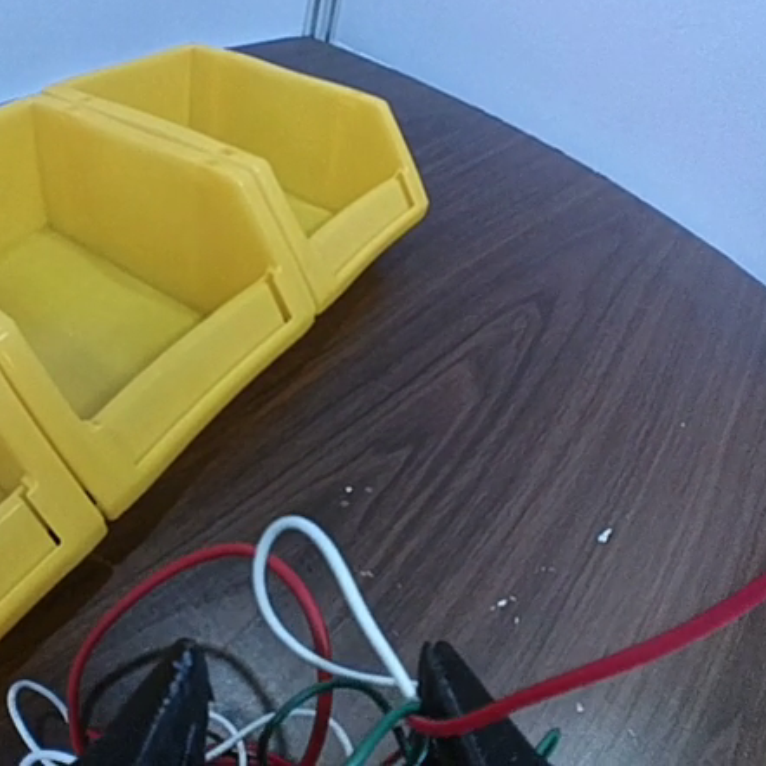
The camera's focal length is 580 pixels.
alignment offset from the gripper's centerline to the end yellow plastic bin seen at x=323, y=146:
right: 6 millimetres / up: 71 millimetres
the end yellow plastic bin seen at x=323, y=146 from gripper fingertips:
289 millimetres
